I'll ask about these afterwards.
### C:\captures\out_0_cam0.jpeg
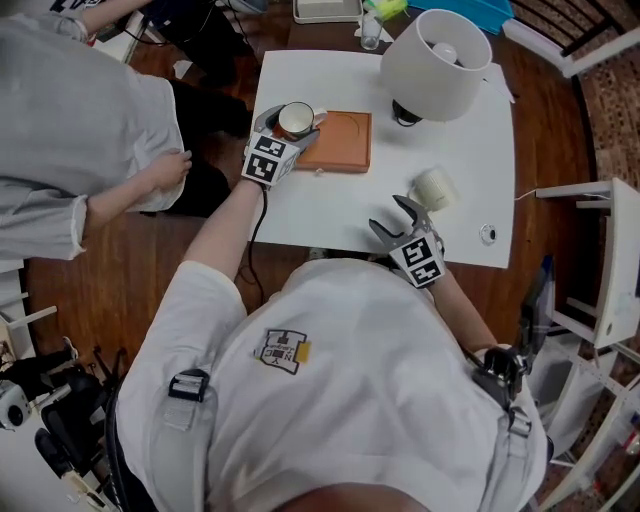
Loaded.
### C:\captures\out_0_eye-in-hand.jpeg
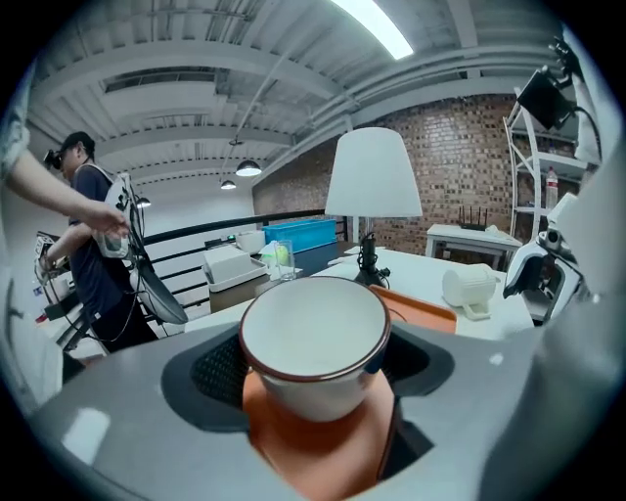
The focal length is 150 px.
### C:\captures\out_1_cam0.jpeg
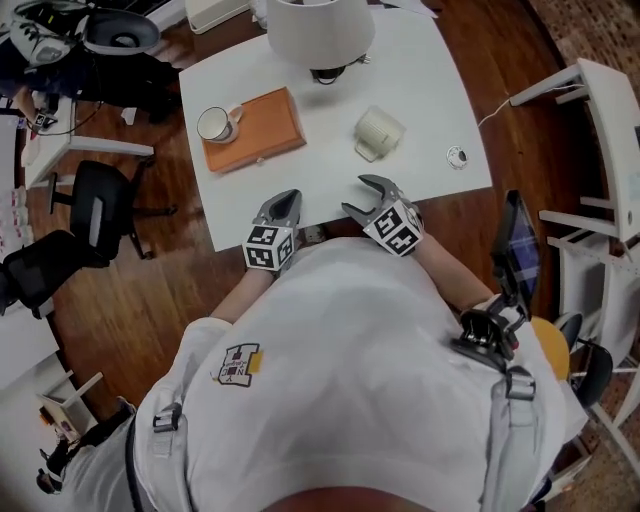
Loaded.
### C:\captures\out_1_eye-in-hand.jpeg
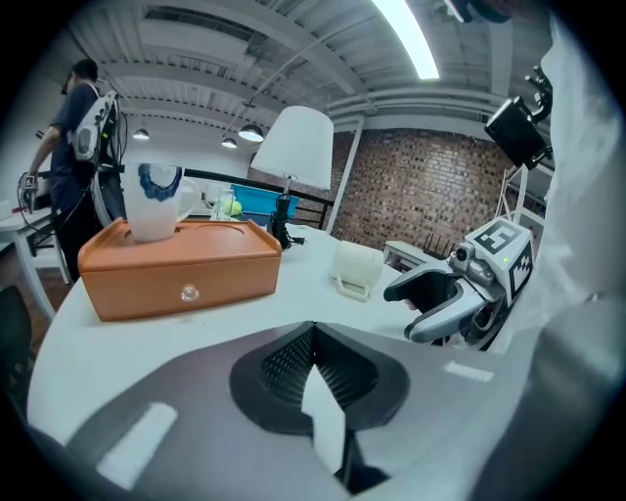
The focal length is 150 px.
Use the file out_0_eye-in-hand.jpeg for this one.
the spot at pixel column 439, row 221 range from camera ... 1.52 m
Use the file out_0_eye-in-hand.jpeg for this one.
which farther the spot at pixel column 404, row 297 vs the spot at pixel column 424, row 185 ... the spot at pixel column 424, row 185
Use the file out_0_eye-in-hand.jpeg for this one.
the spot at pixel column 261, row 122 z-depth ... 2.53 m
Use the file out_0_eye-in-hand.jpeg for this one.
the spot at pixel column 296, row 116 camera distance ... 2.16 m
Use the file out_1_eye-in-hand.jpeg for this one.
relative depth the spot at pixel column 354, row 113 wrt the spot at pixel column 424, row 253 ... 0.78 m
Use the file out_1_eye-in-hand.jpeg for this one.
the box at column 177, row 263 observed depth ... 0.12 m
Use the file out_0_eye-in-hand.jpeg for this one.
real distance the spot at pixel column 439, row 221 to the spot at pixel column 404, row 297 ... 2.02 m
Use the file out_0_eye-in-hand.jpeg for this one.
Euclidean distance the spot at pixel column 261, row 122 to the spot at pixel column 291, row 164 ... 1.34 m
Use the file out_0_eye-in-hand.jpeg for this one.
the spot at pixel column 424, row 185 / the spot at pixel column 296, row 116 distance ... 2.41 m
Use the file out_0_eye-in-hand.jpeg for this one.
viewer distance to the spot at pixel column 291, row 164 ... 3.67 m
